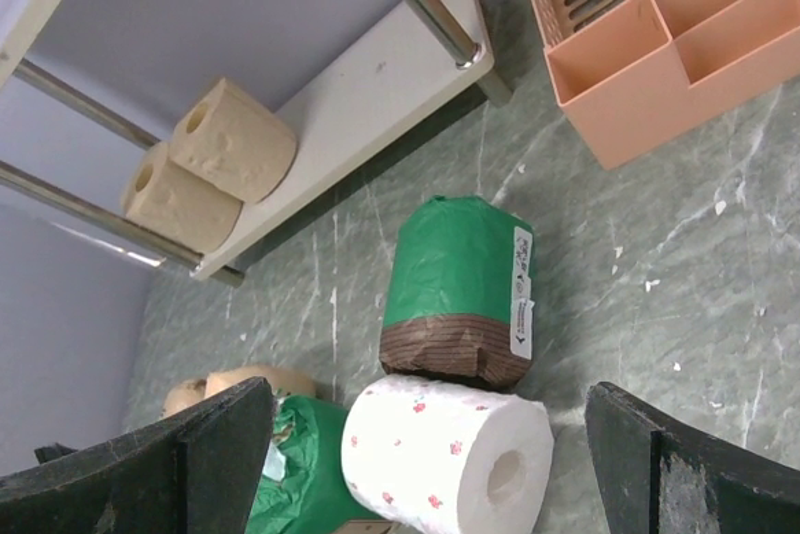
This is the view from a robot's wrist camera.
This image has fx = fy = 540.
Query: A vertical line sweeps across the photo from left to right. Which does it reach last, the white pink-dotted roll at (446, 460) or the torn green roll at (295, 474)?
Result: The white pink-dotted roll.
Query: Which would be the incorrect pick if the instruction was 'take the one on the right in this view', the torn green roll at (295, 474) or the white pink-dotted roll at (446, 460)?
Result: The torn green roll.
